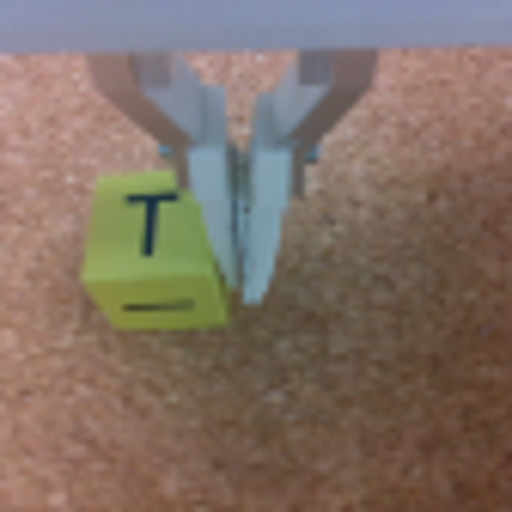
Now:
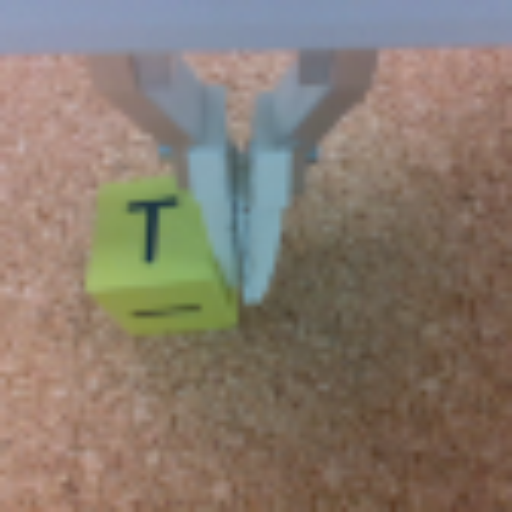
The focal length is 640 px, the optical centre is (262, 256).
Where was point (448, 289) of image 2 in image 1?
[300, 307]
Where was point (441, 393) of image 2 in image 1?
[282, 408]
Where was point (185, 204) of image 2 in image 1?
moved
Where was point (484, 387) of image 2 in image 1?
[322, 403]
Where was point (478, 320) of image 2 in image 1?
[325, 338]
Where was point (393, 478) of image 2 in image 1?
[224, 491]
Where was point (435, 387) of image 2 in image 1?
[277, 402]
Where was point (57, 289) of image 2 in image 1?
out of view
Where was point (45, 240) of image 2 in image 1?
out of view
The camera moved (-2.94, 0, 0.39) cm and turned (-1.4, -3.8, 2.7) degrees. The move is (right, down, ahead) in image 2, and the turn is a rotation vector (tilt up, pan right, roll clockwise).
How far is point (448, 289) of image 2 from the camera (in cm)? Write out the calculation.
Same point in image 1: (300, 307)
Lens distortion: small
Corrected for the turn = (300, 307) rotated by (1.4, 3.8, -2.7) degrees = (345, 289)
Parallax in x = 345 - 448 = -103 px
Pixels from centre = 345 - 262 = 83 px
Depth = (focal length * move right - pixels from centre * move ahead) / parallax = (640 * (-2.94) - 83 * 0.39) / (-103) = (-1881.6 - 32.37) / (-103) = -1913.97 / (-103) = 18.6 cm
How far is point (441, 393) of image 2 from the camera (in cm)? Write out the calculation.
Same point in image 1: (282, 408)
Lens distortion: small
Corrected for the turn = (282, 408) rotated by (1.4, 3.8, -2.7) degrees = (331, 390)
Parallax in x = 331 - 441 = -110 px
Pixels from centre = 331 - 262 = 69 px
Depth = (focal length * move right - pixels from centre * move ahead) / parallax = (640 * (-2.94) - 69 * 0.39) / (-110) = (-1881.6 - 26.91) / (-110) = -1908.51 / (-110) = 17.4 cm
